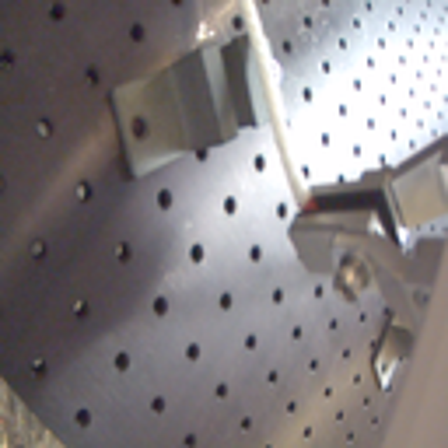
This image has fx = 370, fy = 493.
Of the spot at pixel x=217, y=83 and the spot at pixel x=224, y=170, the spot at pixel x=217, y=83 is higher.
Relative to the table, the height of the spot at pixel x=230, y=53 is 1.9 cm.
